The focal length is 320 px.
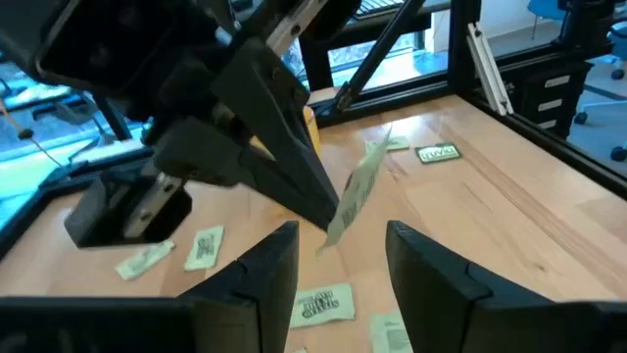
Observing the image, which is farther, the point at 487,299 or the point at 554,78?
the point at 554,78

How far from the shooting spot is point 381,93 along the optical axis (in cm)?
59.2

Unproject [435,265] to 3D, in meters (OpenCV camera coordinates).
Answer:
(0.028, 0.020, 0.074)

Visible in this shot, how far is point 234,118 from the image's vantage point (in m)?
0.155

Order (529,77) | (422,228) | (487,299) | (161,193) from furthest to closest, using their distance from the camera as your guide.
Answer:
(529,77), (422,228), (161,193), (487,299)

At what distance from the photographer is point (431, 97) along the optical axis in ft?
1.839

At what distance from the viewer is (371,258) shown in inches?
12.22

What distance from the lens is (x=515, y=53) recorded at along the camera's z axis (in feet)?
1.936

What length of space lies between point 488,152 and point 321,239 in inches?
9.81

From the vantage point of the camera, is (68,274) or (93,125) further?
(93,125)

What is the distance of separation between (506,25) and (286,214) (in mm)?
3649

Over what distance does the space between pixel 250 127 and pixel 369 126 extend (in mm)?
415

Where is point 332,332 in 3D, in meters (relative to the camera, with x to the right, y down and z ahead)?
(0.014, 0.124, 0.257)

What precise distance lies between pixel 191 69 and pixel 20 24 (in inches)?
2.13

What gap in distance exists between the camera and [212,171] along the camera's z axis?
0.141 meters

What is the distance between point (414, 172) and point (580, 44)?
17.63 inches

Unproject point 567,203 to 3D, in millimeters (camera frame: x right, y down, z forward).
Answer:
(254, 24, 317)

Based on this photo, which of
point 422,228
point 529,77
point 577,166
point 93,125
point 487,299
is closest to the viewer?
point 487,299

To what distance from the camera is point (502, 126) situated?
453mm

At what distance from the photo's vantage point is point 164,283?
33.6 centimetres

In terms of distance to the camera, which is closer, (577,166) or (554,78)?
(577,166)

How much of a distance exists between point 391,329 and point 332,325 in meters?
0.048

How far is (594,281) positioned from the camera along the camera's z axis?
248 millimetres
